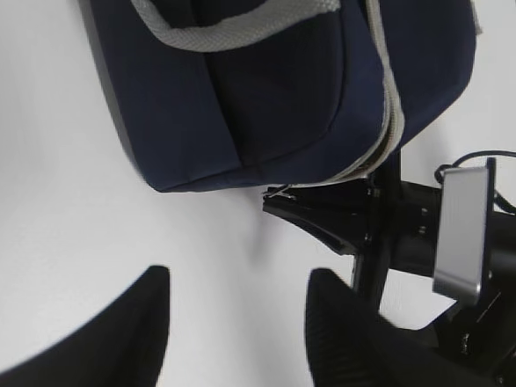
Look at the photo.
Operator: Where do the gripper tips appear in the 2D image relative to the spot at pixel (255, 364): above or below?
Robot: above
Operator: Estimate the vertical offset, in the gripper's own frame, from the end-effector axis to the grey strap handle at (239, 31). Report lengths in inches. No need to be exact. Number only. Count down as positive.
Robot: -3
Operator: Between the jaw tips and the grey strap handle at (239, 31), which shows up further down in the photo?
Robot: the jaw tips
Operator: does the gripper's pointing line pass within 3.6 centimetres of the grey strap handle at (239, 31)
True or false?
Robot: false
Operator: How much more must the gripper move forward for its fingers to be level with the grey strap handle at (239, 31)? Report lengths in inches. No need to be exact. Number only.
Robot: 4
